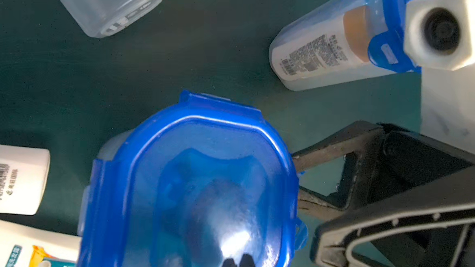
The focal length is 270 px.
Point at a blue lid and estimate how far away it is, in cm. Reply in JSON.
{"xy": [192, 196], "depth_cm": 9.8}
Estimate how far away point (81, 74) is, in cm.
20.8
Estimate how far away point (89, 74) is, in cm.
21.1
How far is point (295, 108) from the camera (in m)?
0.318
